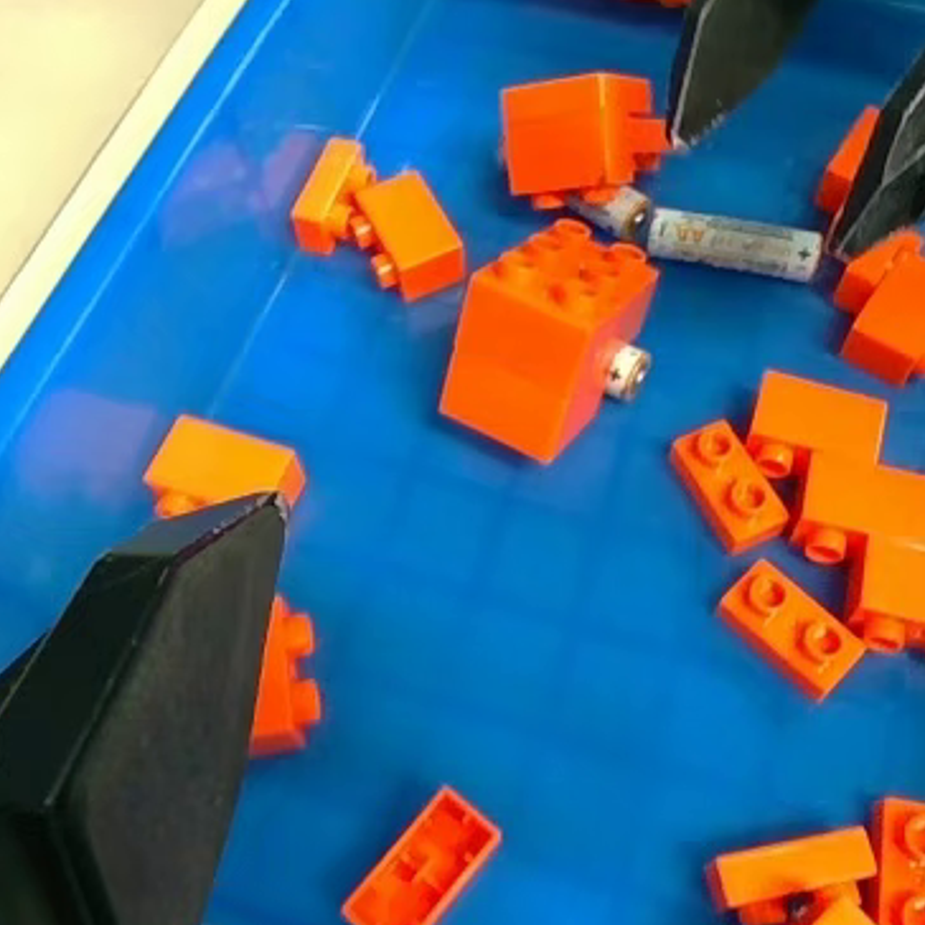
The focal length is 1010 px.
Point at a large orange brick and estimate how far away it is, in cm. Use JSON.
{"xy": [545, 331], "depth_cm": 20.3}
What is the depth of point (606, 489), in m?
0.229
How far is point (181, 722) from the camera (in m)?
0.074
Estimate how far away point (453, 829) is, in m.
0.188
